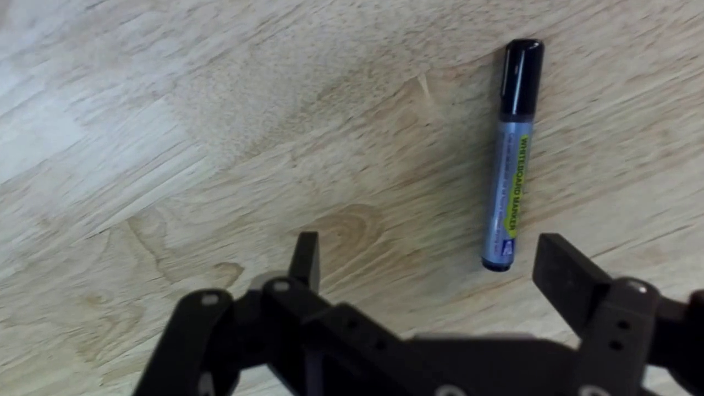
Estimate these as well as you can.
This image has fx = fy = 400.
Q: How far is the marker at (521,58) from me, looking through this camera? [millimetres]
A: 196 millimetres.
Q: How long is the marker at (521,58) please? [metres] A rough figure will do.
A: 0.13 metres.
